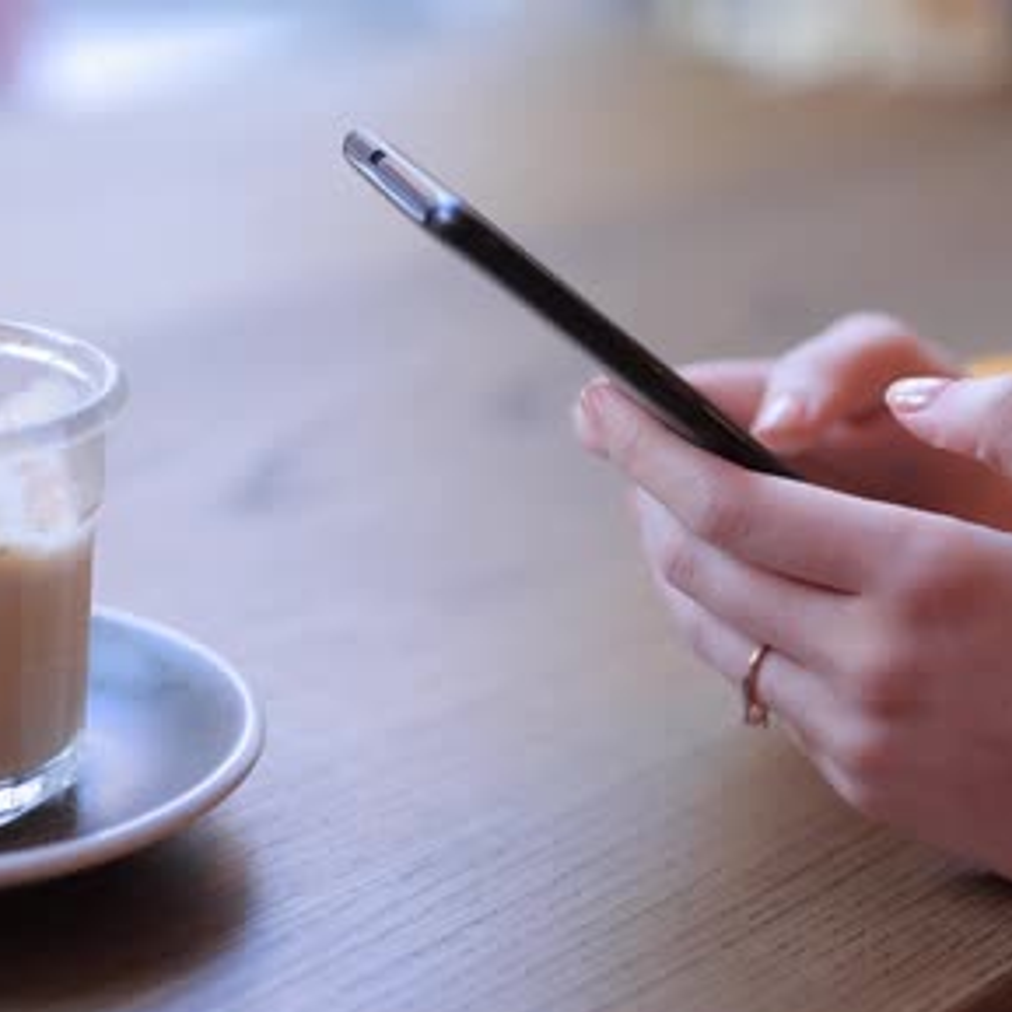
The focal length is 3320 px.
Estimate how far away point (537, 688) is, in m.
0.75
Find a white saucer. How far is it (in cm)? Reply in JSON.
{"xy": [110, 814], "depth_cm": 65.5}
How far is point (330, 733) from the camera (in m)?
0.73
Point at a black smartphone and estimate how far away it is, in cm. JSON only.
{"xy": [558, 302], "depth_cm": 61.4}
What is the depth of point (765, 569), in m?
0.68
